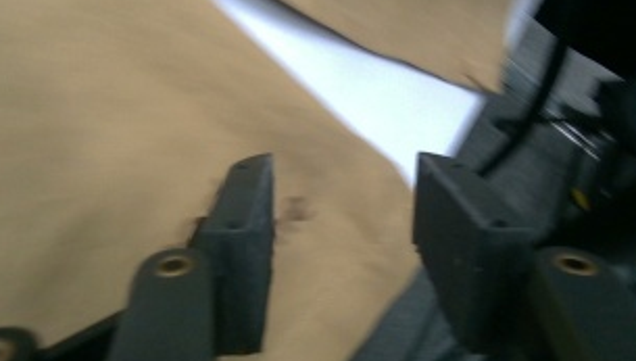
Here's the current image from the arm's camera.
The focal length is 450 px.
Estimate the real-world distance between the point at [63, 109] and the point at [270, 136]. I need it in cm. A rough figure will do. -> 7
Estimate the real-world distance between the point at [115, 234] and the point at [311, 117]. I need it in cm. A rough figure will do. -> 8
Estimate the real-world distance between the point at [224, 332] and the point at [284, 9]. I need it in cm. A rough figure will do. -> 15
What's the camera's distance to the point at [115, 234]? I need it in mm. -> 129
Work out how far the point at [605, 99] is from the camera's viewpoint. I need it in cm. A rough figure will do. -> 72
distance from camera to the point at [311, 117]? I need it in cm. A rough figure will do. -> 18
